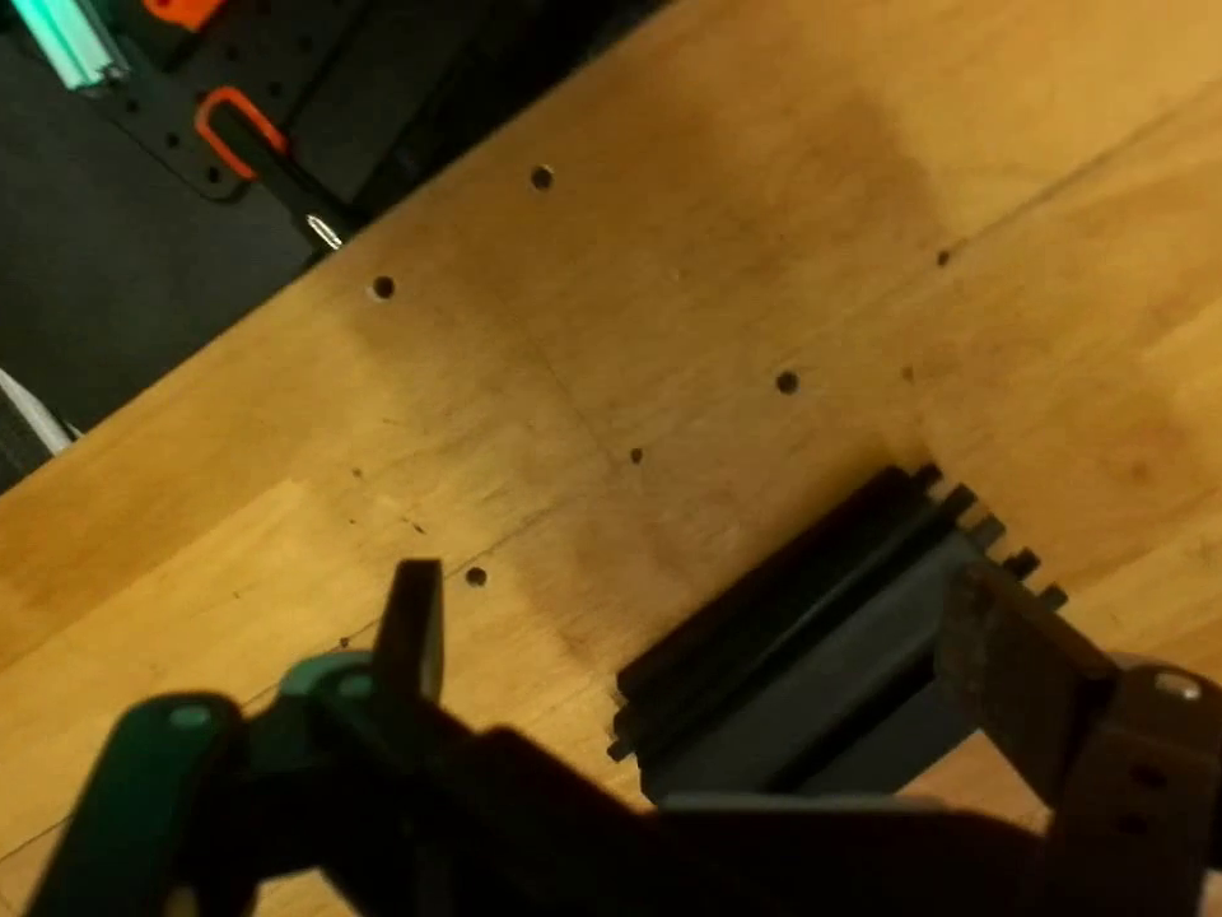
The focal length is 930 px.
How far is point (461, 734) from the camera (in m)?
0.104
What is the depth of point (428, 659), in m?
0.128
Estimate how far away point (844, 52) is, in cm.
36.4
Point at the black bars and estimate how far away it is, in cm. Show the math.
Pixel: (782, 675)
Edge pixels: (753, 570), (911, 778)
Size in the image = sqrt((911 - 753)^2 + (778 - 570)^2) = 261 px
Real size ≈ 11.0 cm
Distance = focal length * real size / size in the image = 930 * 11.0 / 261 = 39.2 cm
